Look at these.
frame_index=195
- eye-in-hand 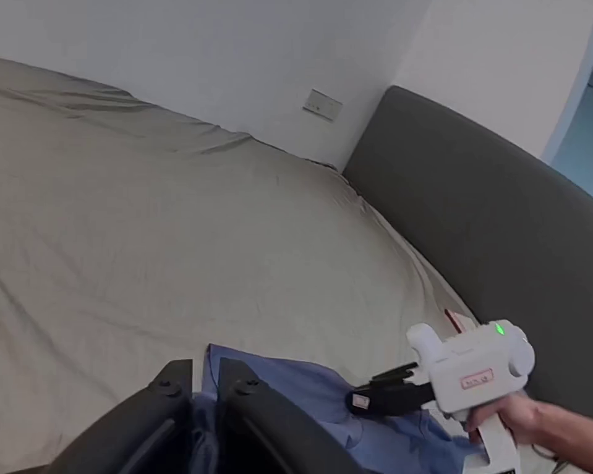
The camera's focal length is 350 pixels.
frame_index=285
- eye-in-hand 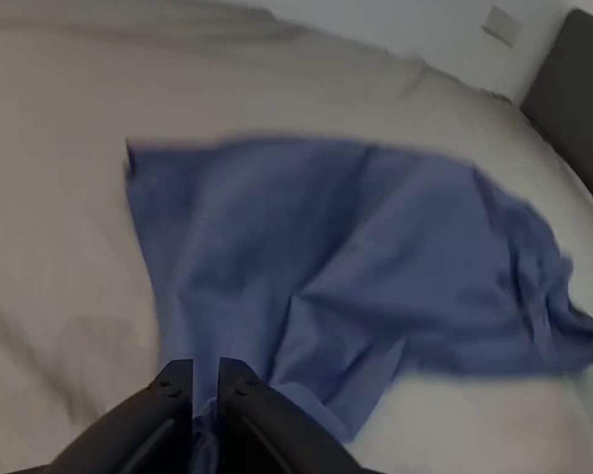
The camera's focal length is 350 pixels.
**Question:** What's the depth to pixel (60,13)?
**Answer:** The z-distance from the camera to pixel (60,13) is 52.6 cm.

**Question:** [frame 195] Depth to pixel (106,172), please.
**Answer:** Along the camera's viewing axis, pixel (106,172) is 62.6 cm out.

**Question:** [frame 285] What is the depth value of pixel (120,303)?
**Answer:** The camera is separated from pixel (120,303) by 20.9 cm.

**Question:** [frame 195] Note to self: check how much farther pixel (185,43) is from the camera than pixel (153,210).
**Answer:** The depth gap between pixel (153,210) and the farther pixel (185,43) is 52.1 cm.

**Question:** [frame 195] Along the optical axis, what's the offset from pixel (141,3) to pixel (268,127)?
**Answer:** How much farther pixel (268,127) is than pixel (141,3) from the camera: 49.3 cm.

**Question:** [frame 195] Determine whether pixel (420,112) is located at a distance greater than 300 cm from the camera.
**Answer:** no

